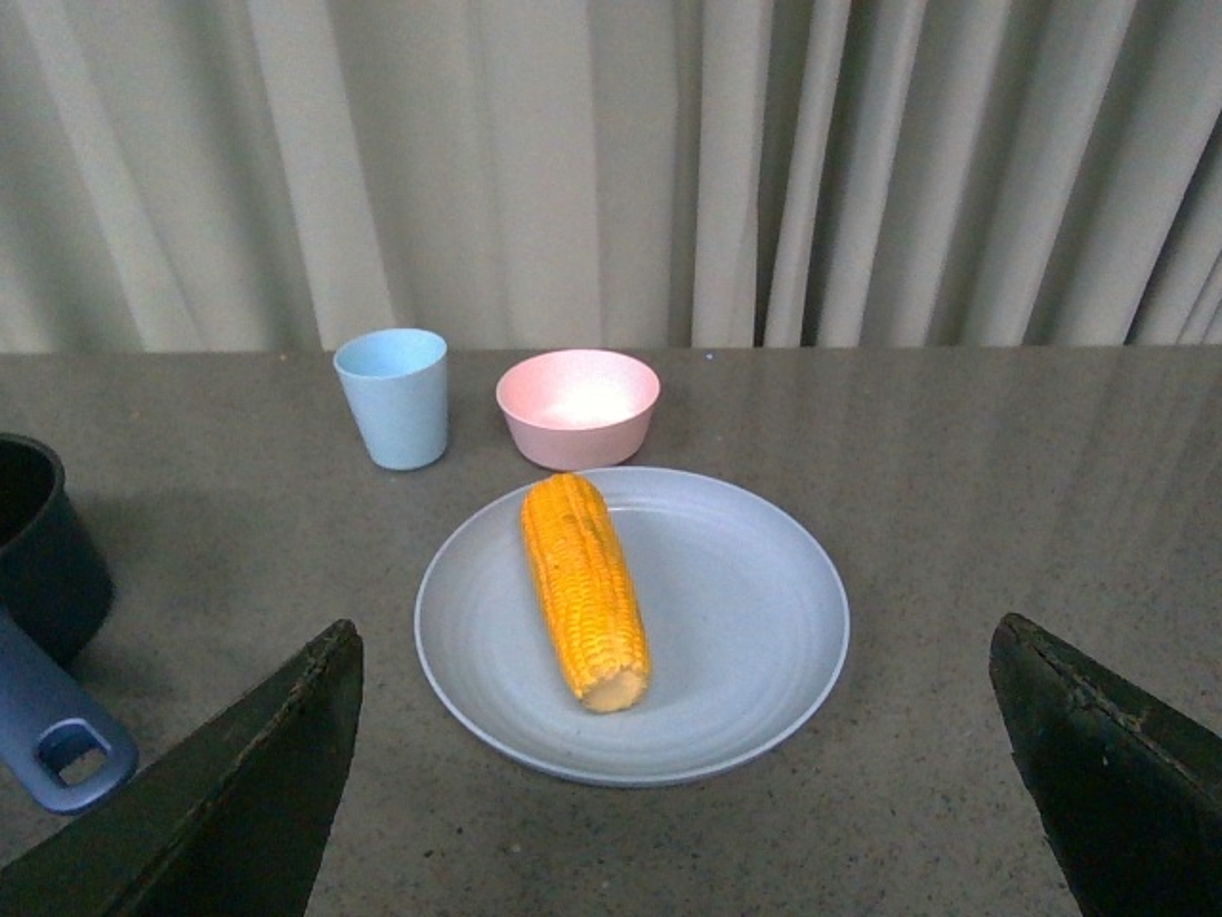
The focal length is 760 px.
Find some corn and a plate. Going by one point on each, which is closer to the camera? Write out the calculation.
Corn: at (579, 568), depth: about 38.0 cm
Plate: at (739, 593), depth: about 42.8 cm
Compare the depths: 38.0 < 42.8
Closer to the camera: corn
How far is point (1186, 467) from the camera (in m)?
0.543
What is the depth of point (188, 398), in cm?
63.3
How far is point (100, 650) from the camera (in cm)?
40.5
